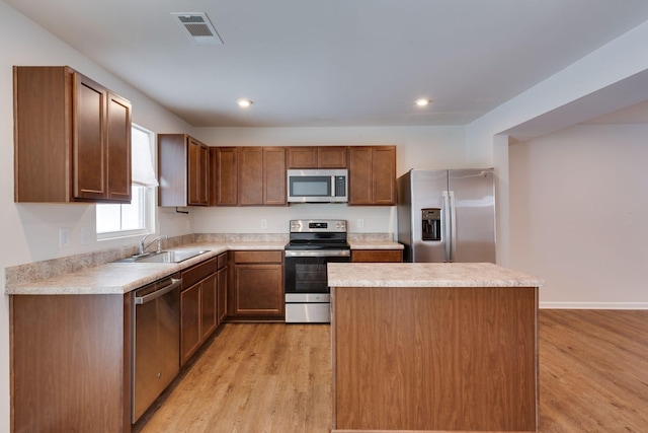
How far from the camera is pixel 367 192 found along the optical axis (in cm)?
376

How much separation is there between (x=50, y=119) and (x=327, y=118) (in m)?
2.65

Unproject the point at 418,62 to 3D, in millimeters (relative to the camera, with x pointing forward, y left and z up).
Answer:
(2262, -747, 1214)

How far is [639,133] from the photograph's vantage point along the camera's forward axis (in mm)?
3801

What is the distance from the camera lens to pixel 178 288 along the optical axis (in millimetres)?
2264

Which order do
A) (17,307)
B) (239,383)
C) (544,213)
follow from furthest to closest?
1. (544,213)
2. (239,383)
3. (17,307)

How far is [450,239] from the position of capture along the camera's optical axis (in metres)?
3.15

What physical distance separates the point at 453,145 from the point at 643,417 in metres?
3.18

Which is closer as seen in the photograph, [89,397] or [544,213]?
[89,397]

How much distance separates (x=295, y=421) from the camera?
73.5 inches

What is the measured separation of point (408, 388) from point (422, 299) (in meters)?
0.53

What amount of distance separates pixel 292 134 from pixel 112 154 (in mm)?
2437

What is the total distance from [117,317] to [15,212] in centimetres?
85

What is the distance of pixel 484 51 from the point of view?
211cm

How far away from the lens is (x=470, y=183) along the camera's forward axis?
3178 mm

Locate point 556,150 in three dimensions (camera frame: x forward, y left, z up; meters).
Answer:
(3.85, -3.12, 0.88)

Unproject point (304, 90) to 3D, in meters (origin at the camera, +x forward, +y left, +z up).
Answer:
(2.77, 0.19, 1.21)

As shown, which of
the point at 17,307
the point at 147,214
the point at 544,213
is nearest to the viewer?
the point at 17,307

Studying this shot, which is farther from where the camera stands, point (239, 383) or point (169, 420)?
point (239, 383)

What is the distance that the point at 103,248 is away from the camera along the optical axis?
228 cm

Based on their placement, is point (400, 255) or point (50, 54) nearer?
point (50, 54)

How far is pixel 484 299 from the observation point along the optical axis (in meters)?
1.68

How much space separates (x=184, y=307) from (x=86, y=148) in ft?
4.46
